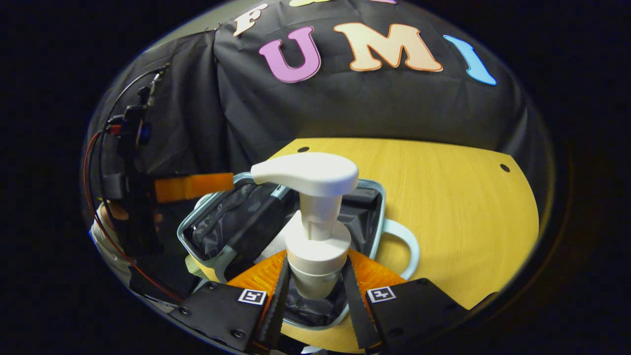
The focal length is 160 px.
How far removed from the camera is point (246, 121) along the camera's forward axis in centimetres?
81.5

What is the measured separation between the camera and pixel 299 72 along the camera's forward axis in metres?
0.547

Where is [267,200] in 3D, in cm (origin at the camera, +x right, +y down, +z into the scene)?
(-10.8, 4.9, 34.6)

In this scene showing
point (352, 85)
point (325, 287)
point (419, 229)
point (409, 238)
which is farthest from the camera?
point (352, 85)

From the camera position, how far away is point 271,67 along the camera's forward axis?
56.3 cm

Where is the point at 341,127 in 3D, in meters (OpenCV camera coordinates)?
(0.122, -0.280, 0.684)

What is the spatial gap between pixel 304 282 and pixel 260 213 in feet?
0.747

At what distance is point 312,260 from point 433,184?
0.445m

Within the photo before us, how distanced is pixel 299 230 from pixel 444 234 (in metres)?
0.334

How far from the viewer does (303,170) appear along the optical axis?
0.071m

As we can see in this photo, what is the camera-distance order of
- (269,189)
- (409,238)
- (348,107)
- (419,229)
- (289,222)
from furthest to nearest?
1. (348,107)
2. (269,189)
3. (289,222)
4. (419,229)
5. (409,238)

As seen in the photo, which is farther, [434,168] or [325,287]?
[434,168]

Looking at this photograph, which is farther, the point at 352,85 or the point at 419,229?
the point at 352,85

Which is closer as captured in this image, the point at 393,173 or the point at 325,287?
the point at 325,287

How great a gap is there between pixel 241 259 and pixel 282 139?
75.1 centimetres

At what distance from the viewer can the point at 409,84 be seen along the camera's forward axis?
0.427m

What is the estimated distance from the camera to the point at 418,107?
47.3cm

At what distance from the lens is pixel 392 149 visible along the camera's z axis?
56.4 cm

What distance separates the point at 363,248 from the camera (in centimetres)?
26.7

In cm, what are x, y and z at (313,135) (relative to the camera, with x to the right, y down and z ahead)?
(-0.8, -26.4, 76.7)

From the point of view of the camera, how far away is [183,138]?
24.14 inches

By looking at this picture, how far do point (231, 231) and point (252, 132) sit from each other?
0.732 m

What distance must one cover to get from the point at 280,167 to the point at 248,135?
3.048 feet
